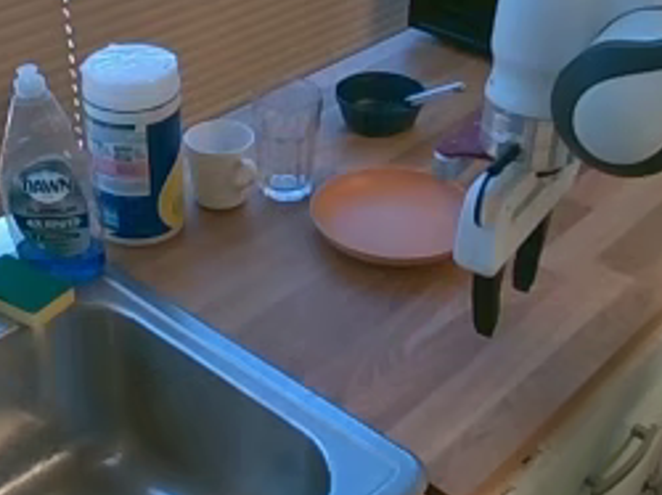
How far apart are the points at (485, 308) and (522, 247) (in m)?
0.09
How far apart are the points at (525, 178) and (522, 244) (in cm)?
15.0
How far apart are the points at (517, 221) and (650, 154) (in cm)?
17.6
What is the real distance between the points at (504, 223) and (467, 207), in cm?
3.3
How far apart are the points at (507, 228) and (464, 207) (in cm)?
4.3
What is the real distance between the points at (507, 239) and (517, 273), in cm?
15.4
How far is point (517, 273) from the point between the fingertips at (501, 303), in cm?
4.1
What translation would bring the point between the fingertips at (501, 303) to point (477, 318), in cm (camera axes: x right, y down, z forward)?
-3.2, 1.0, -3.8
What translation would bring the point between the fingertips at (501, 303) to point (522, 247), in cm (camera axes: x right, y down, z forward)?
2.2, -5.2, 0.9
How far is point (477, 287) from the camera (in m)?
0.94
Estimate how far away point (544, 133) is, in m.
0.86
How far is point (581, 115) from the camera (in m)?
0.74
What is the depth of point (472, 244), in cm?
86.8
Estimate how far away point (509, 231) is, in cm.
88.2
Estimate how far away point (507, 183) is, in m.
0.86
